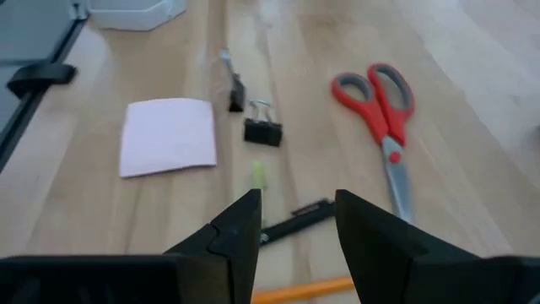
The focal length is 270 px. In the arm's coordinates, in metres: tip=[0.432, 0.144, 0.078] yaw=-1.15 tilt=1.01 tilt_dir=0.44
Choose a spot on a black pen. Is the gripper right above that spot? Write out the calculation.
Black pen: pixel (294, 217)
Going straight down, the gripper lands at: (292, 261)
Gap right in the image: about 0.003 m
Gap up in the image: about 0.028 m
Image right, in the arm's axes = (cos(yaw), sin(yaw)) = (cos(-1.15), sin(-1.15)) = (0.408, -0.913)
Image up, in the arm's axes = (-sin(yaw), cos(yaw)) = (0.913, 0.408)
Move = gap right * image right + gap up * image up = 0.003 * (0.408, -0.913) + 0.028 * (0.913, 0.408) = (0.027, 0.009) m
Goal = tip + move = (0.432, 0.144) + (0.027, 0.009) = (0.459, 0.153) m
Length of the move = sqrt(0.027^2 + 0.009^2) = 0.028 m
Lined up (within 0.02 m)? 0.028 >= 0.02, so no
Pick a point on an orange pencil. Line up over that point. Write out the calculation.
Orange pencil: pixel (305, 290)
Going straight down, the gripper lands at: (292, 261)
Gap right in the image: about 0.007 m
Gap up in the image: about -0.018 m
Image right, in the arm's axes = (cos(yaw), sin(yaw)) = (cos(-1.15), sin(-1.15)) = (0.408, -0.913)
Image up, in the arm's axes = (-sin(yaw), cos(yaw)) = (0.913, 0.408)
Move = gap right * image right + gap up * image up = 0.007 * (0.408, -0.913) + (-0.018) * (0.913, 0.408) = (-0.014, -0.014) m
Goal = tip + move = (0.432, 0.144) + (-0.014, -0.014) = (0.418, 0.130) m
Length of the move = sqrt((-0.014)^2 + (-0.014)^2) = 0.01980 m
Lined up already (within 0.02 m)? 0.01980 < 0.02, so yes
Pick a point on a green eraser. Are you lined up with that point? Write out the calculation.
Green eraser: pixel (256, 176)
Going straight down, the gripper lands at: (292, 261)
Gap right in the image: about -0.025 m
Gap up in the image: about 0.063 m
Image right, in the arm's axes = (cos(yaw), sin(yaw)) = (cos(-1.15), sin(-1.15)) = (0.408, -0.913)
Image up, in the arm's axes = (-sin(yaw), cos(yaw)) = (0.913, 0.408)
Move = gap right * image right + gap up * image up = -0.025 * (0.408, -0.913) + 0.063 * (0.913, 0.408) = (0.047, 0.049) m
Goal = tip + move = (0.432, 0.144) + (0.047, 0.049) = (0.479, 0.193) m
Length of the move = sqrt(0.047^2 + 0.049^2) = 0.068 m
Lined up (within 0.02 m)? 0.068 >= 0.02, so no
